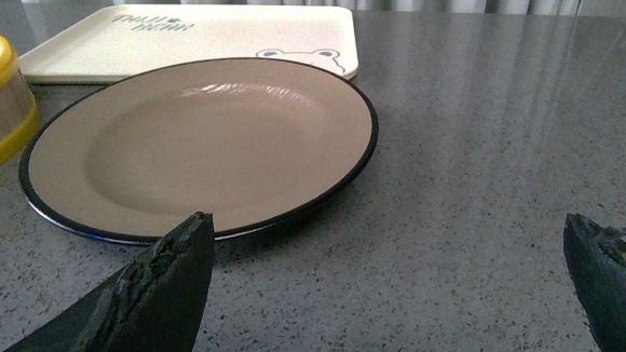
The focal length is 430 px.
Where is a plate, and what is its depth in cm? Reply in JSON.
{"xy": [206, 150], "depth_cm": 32.2}
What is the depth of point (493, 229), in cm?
27.5
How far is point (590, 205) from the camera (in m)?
0.30
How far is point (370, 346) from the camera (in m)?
0.21
